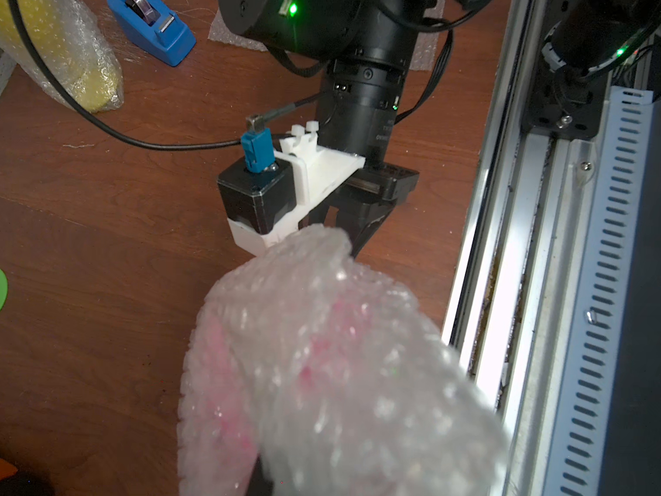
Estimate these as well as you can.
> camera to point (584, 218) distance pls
0.342 meters from the camera.
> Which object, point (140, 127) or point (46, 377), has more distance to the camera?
Point (140, 127), it's more distant.
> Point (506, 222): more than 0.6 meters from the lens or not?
Nope
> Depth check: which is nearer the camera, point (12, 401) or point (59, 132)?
The nearer one is point (12, 401).
